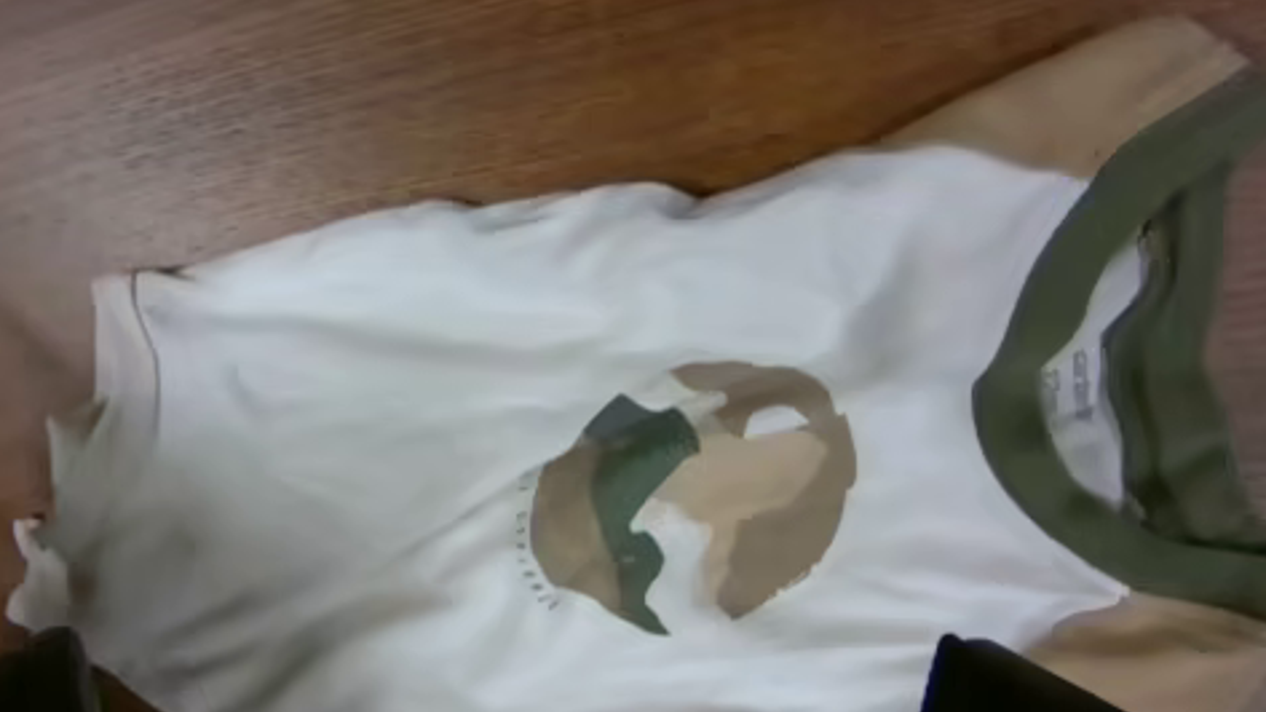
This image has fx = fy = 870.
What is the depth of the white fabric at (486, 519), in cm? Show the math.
True size ≈ 31.2 cm
Edges: (31, 565), (990, 470)
Size in the image = √((990 − 31)² + (565 − 470)²) = 964 px
Depth = focal length × true size / size in the image = 870 × 31.2 / 964 = 28.2 cm
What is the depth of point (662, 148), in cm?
23.0
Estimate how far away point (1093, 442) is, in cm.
21.9
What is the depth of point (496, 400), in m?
0.254
